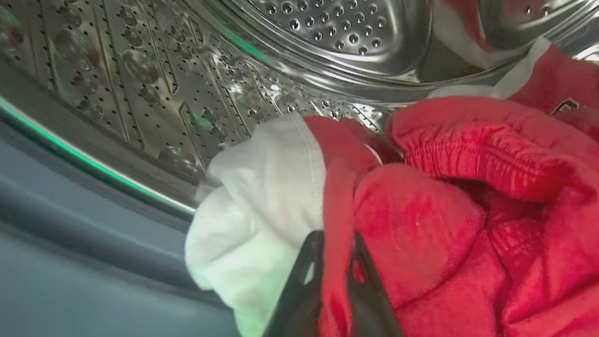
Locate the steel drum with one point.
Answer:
(319, 1)

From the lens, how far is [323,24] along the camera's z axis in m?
0.35

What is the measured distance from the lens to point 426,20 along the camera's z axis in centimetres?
33.4

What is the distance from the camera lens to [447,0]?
12.58 inches

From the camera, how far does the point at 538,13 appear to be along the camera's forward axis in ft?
0.96

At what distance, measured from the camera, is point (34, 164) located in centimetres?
12.6

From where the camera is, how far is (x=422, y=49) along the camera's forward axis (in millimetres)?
348

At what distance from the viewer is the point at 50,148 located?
133mm

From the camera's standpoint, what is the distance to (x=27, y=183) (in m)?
0.12
